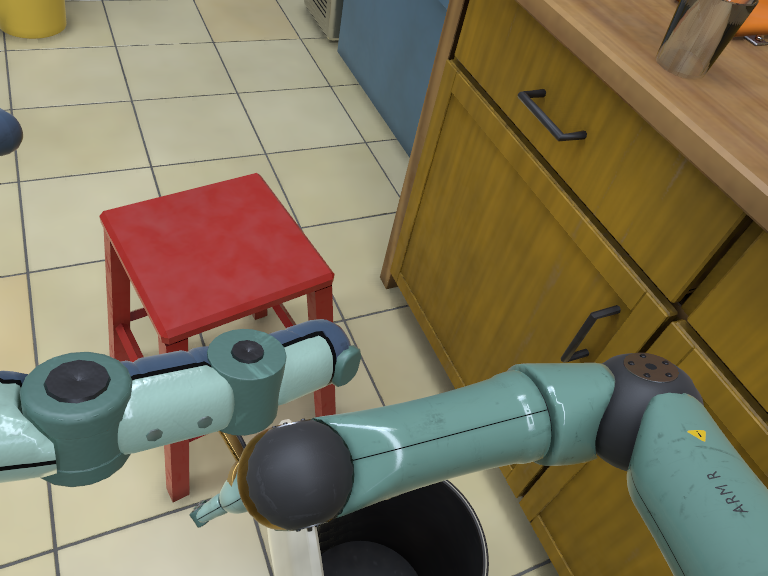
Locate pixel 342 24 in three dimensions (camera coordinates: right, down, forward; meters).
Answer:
(-0.151, -0.960, 2.240)

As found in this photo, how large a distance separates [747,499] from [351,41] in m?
2.137

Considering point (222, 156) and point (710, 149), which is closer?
point (710, 149)

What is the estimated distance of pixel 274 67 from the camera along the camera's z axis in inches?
85.98

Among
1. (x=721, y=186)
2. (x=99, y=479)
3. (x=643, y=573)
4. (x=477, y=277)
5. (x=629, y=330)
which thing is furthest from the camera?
(x=477, y=277)

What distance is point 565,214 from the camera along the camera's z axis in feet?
2.859

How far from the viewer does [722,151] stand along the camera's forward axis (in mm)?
620

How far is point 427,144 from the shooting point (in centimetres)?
119.0

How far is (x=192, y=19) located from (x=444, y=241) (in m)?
1.650

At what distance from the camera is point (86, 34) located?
211.3 centimetres

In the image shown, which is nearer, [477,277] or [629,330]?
[629,330]

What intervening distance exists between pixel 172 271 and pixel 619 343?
2.119 ft

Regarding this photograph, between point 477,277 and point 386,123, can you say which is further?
point 386,123

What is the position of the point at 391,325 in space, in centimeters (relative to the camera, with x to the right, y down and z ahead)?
(1.8, 9.2, 150.4)

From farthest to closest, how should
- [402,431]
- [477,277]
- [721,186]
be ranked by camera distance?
[477,277] > [721,186] > [402,431]

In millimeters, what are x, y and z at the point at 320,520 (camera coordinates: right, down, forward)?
(-38, 140, 370)

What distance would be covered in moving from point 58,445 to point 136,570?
114.9 centimetres

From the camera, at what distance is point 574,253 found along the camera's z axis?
0.878 meters

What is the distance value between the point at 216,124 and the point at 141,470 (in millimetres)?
1133

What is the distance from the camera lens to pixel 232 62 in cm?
215.8

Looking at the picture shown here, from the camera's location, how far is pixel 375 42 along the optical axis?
202.7 centimetres

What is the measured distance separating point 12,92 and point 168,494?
138.6cm

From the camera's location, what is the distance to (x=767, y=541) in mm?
307
